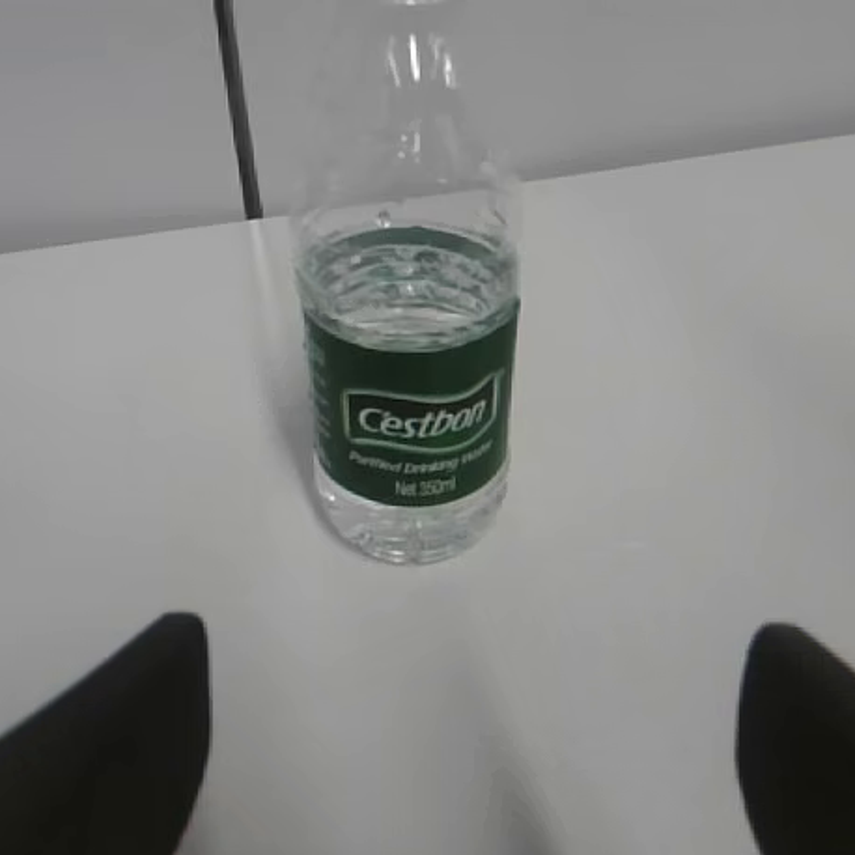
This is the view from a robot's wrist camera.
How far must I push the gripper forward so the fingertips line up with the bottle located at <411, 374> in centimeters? 11 cm.
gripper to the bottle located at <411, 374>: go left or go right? Left.
